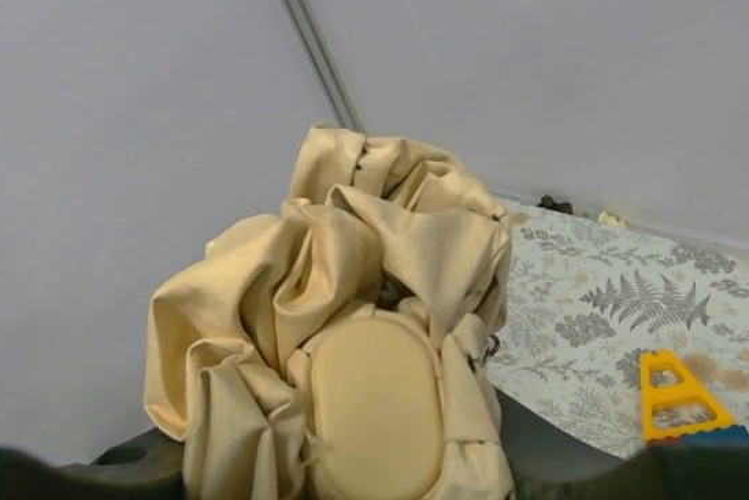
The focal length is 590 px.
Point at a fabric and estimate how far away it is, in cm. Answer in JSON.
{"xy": [382, 240], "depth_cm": 9.7}
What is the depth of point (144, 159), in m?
0.85
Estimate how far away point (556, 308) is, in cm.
81.7
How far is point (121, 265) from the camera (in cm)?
86.9
